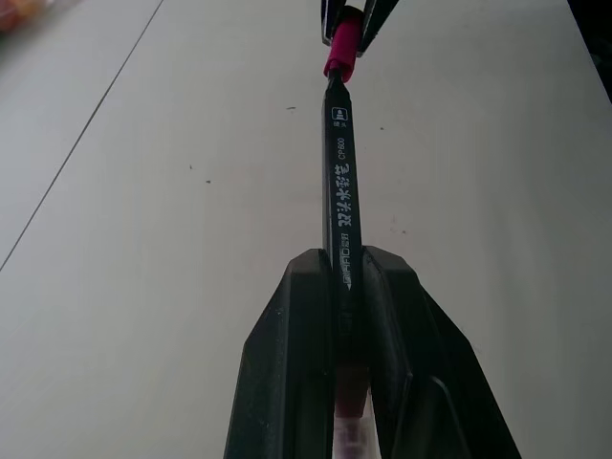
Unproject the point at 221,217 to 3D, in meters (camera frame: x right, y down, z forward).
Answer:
(-0.053, -0.008, 0.240)

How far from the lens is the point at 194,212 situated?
0.245 metres

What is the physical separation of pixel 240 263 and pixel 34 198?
0.567 ft

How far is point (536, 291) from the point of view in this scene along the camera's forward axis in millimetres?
193

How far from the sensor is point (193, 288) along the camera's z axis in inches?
8.47

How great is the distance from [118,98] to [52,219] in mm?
126

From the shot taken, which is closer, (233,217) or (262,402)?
(262,402)

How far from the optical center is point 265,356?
0.065m

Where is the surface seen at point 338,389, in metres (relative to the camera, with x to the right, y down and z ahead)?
(0.007, 0.035, 0.082)

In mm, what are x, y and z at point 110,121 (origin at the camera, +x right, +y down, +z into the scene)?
(-161, -90, 309)

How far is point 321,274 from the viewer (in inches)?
2.99

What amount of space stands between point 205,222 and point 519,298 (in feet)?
0.604

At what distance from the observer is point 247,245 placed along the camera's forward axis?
0.226 metres

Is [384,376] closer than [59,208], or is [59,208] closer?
[384,376]

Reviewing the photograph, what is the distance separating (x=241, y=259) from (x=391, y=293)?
0.160 meters

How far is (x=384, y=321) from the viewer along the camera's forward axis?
69 millimetres

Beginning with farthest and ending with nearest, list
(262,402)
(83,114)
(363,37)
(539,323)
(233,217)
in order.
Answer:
(83,114)
(233,217)
(539,323)
(363,37)
(262,402)

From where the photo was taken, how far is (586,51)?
289mm

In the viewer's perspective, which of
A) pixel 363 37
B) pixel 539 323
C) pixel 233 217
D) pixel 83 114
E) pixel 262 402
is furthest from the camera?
pixel 83 114

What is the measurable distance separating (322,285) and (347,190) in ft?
0.111

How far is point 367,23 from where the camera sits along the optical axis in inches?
4.78
